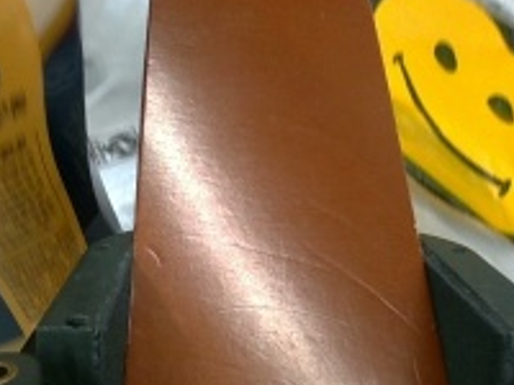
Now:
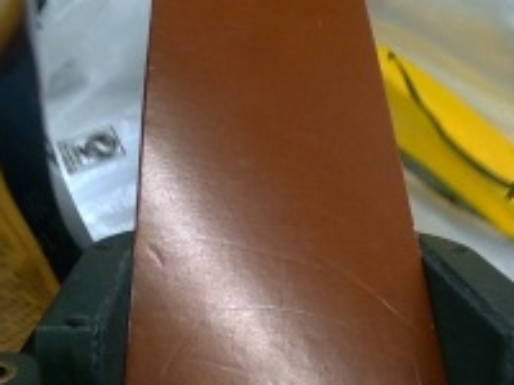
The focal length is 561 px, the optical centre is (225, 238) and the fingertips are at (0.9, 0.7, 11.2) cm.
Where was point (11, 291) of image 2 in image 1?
[51, 251]
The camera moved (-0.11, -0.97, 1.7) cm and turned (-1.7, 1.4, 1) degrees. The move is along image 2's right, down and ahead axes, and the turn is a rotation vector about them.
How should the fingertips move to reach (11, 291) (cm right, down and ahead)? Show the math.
Match in image 1: (51, 251)
Lens distortion: small
Without the rotation = (51, 251) rotated by (1.7, -1.4, -1) degrees = (36, 238)
Shift in y = 238 - 291 = -53 px
Pixels from centre = 238 - 238 = 0 px
Depth = (focal length * move down - pixels from centre * move ahead) / shift = (561 * (-0.97) - 0 * 1.7) / (-53) = (-544.17 - 0) / (-53) = -544.17 / (-53) = 10.3 cm
Right of the camera = (x - centre x) * depth / focal length = (11 - 225) * 10.3 / 561 = -3.9 cm
Down from the camera = (y - centre y) * depth / focal length = (291 - 238) * 10.3 / 561 = 1.0 cm
From the fingertips = (right, down, depth) - fingertips = (-3.9, 1.0, 10.3) - (0.9, 0.7, 11.2) = (-4.8, 0.3, -0.9) cm
Between the fingers? maybe
